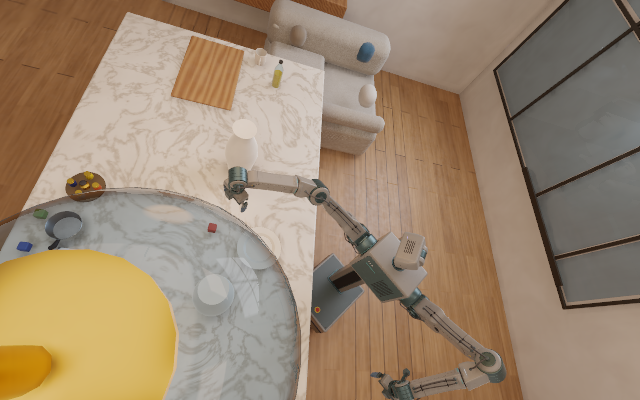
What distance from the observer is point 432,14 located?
3.636m

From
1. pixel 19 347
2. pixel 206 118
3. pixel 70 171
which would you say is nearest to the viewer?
pixel 19 347

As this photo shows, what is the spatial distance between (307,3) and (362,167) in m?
1.896

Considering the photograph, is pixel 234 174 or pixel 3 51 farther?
pixel 3 51

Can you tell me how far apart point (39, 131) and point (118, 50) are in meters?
1.256

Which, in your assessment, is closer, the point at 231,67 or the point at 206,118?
the point at 206,118

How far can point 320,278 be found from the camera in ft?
8.397

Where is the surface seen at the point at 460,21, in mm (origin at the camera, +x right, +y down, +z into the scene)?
(1735, -2204, 3697)

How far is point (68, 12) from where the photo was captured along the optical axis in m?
3.168

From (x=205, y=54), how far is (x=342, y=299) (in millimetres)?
2225

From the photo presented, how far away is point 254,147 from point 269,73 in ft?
3.218

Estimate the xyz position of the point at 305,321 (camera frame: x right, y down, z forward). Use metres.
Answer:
(-0.083, 0.692, 1.706)

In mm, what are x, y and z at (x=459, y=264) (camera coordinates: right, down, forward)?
(1580, 730, 3390)

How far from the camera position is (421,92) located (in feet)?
14.649

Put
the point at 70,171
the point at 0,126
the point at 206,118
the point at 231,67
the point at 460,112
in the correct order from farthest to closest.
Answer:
the point at 460,112 > the point at 0,126 > the point at 231,67 > the point at 206,118 > the point at 70,171

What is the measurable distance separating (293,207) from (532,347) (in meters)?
2.855

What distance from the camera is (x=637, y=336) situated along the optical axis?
2.241 meters

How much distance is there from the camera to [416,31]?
383.9cm

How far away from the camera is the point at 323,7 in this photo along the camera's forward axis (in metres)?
3.308

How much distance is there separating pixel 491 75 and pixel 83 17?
16.383 ft

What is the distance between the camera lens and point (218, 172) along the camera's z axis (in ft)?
6.282

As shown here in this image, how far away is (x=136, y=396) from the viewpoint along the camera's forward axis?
175 millimetres

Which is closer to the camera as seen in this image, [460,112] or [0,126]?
[0,126]
